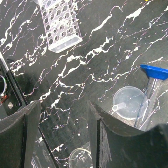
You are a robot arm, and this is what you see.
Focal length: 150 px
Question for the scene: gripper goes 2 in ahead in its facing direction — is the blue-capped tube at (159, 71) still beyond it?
yes
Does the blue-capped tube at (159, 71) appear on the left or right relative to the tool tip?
Should be right.
